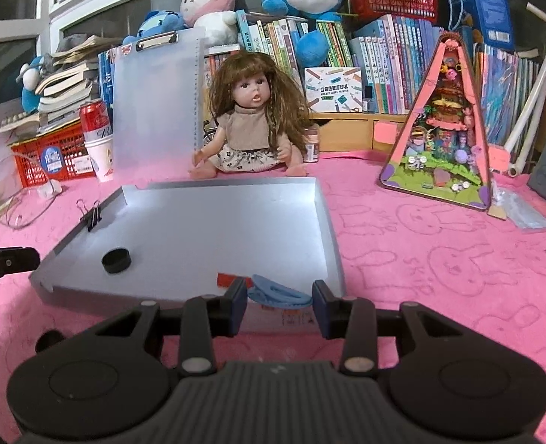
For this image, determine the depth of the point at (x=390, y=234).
30.4 cm
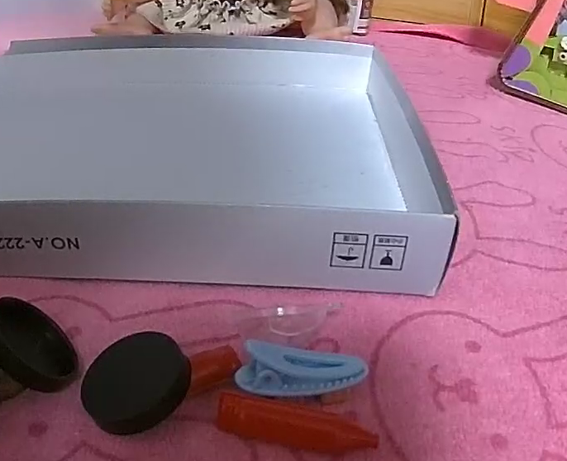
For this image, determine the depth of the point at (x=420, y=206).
25.8 cm
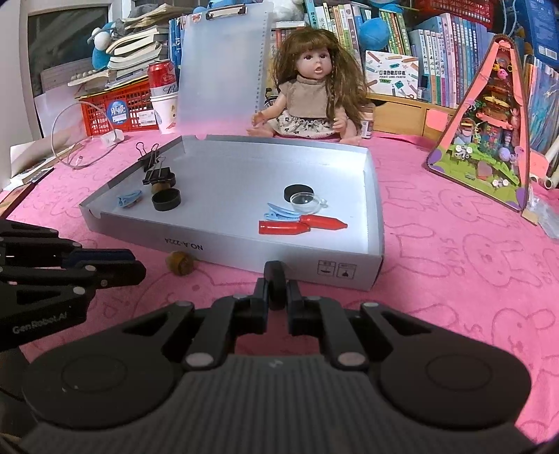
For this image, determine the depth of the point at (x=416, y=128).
48.2 cm
